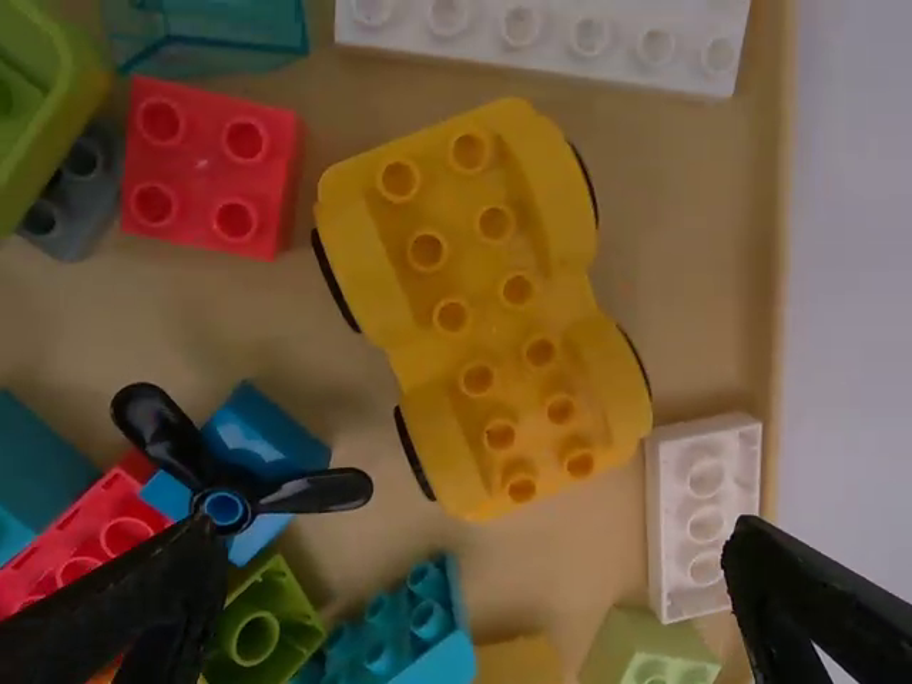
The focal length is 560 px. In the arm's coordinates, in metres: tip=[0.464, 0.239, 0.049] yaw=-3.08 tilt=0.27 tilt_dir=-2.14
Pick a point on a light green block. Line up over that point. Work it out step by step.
Light green block: at (649, 651)
Spot straight below the gripper: (445, 459)
Error right in the picture ~ 0.064 m
Error up in the picture ~ -0.077 m
Picture right, in the arm's axes = (cos(yaw), sin(yaw)) = (cos(-3.08), sin(-3.08)) = (-0.998, -0.062)
Picture up, in the arm's axes = (-sin(yaw), cos(yaw)) = (0.062, -0.998)
Move = error right * picture right + error up * picture up = 0.064 * (-0.998, -0.062) + (-0.077) * (0.062, -0.998) = (-0.069, 0.073) m
New position = tip + move = (0.464, 0.239) + (-0.069, 0.073) = (0.395, 0.312) m
Distance to move = sqrt((-0.069)**2 + 0.073**2) = 0.100 m
Lined up already (within 0.02 m)? 0.100 >= 0.02, so no
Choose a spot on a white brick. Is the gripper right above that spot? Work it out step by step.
White brick: at (706, 517)
Spot straight below the gripper: (445, 459)
Error right in the picture ~ 0.082 m
Error up in the picture ~ -0.035 m
Picture right, in the arm's axes = (cos(yaw), sin(yaw)) = (cos(-3.08), sin(-3.08)) = (-0.998, -0.062)
Picture up, in the arm's axes = (-sin(yaw), cos(yaw)) = (0.062, -0.998)
Move = error right * picture right + error up * picture up = 0.082 * (-0.998, -0.062) + (-0.035) * (0.062, -0.998) = (-0.084, 0.030) m
New position = tip + move = (0.464, 0.239) + (-0.084, 0.030) = (0.380, 0.269) m
Distance to move = sqrt((-0.084)**2 + 0.030**2) = 0.089 m
Lined up (within 0.02 m)? 0.089 >= 0.02, so no
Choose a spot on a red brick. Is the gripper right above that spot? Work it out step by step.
Red brick: at (211, 167)
Spot straight below the gripper: (445, 459)
Error right in the picture ~ -0.047 m
Error up in the picture ~ 0.065 m
Picture right, in the arm's axes = (cos(yaw), sin(yaw)) = (cos(-3.08), sin(-3.08)) = (-0.998, -0.062)
Picture up, in the arm's axes = (-sin(yaw), cos(yaw)) = (0.062, -0.998)
Move = error right * picture right + error up * picture up = -0.047 * (-0.998, -0.062) + 0.065 * (0.062, -0.998) = (0.051, -0.062) m
New position = tip + move = (0.464, 0.239) + (0.051, -0.062) = (0.515, 0.177) m
Distance to move = sqrt(0.051**2 + (-0.062)**2) = 0.080 m
Lined up (within 0.02 m)? 0.080 >= 0.02, so no
